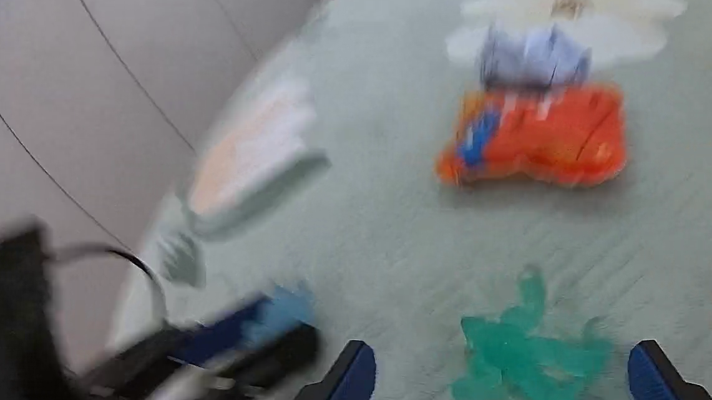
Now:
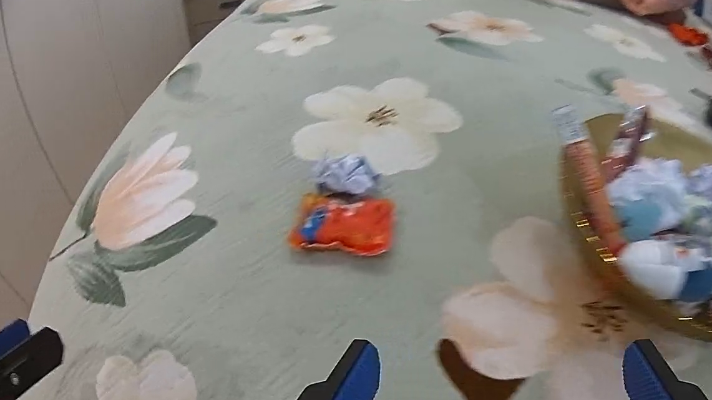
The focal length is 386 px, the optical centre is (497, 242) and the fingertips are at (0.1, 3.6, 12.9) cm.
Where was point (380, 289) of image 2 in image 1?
[611, 247]
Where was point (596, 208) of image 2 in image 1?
out of view
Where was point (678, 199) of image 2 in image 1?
out of view
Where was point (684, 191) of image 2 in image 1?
out of view
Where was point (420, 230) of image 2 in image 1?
[671, 141]
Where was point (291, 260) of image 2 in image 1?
[442, 203]
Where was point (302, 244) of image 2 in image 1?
[460, 174]
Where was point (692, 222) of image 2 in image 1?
out of view
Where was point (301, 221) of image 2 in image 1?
[458, 138]
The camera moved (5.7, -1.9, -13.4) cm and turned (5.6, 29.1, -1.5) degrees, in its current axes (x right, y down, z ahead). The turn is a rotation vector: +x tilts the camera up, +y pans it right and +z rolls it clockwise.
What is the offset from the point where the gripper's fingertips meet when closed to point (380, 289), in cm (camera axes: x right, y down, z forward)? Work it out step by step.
Same point in image 1: (611, 247)
Lens distortion: too large to triangulate
Estimated depth ≈ 27.8 cm
Right of the camera ≈ -8.8 cm
Down from the camera ≈ 3.5 cm
Offset = (right, down, depth) − fingertips = (-8.8, 3.5, 27.8) − (0.1, 3.6, 12.9) = (-8.9, -0.1, 14.9) cm
Between the fingers? no
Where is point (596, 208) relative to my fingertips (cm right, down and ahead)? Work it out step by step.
Same point in image 1: out of view, so can't triangulate
Estimated depth ≈ 28.4 cm
Right of the camera ≈ 7.4 cm
Down from the camera ≈ -2.6 cm
Offset = (right, down, depth) − fingertips = (7.4, -2.6, 28.4) − (0.1, 3.6, 12.9) = (7.3, -6.2, 15.5) cm
Between the fingers? no
